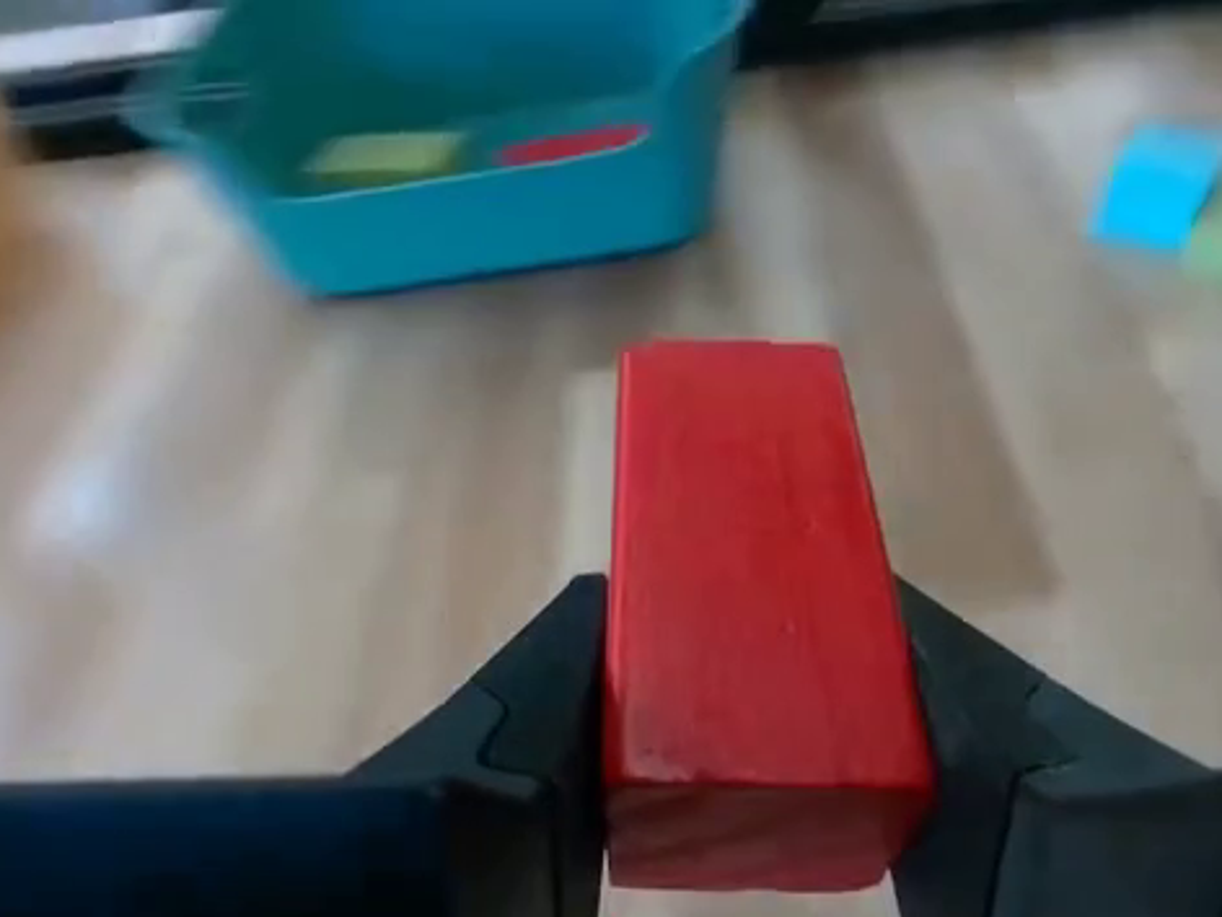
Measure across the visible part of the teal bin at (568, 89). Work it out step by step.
True size: about 18.4 cm
Edges: (166, 147), (718, 147)
Size in pixels = 718 - 166 = 552 px
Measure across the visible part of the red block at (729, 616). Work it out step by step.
True size: about 2.9 cm
Edges: (609, 616), (897, 616)
Size in pixels = 897 - 609 = 288 px
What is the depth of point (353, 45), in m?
0.369
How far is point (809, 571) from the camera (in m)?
0.088
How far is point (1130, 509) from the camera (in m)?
0.226
